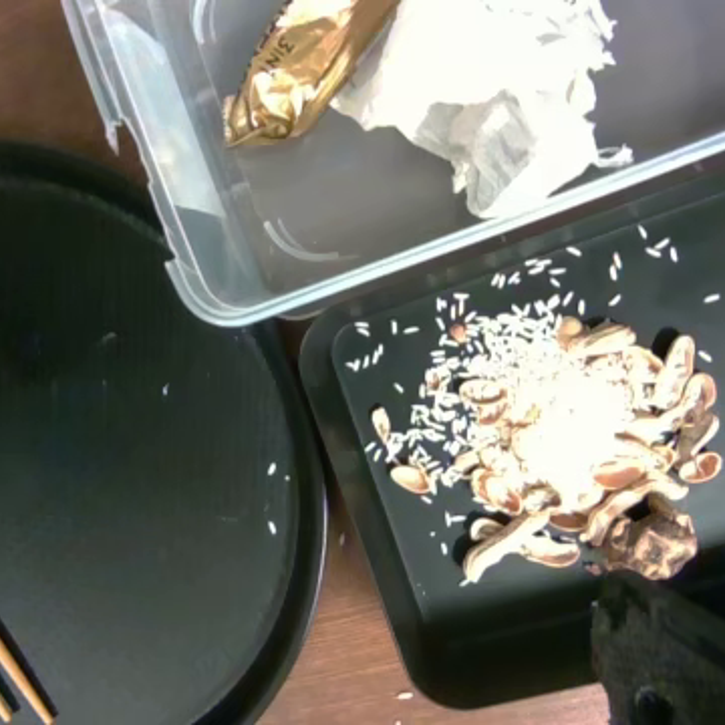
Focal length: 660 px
Q: How far left or right of the fingertips is the gold wrapper at (x=323, y=31), in millimeters?
A: Right 17 mm.
Q: Tell me whether the jaws would still fall short of the gold wrapper at (x=323, y=31) once pushed 150 mm along their axis.
1: Yes
2: No
A: 1
Q: To get the gold wrapper at (x=323, y=31) straight ahead of the gripper, up or down in its camera view?
1: down
2: up
A: 2
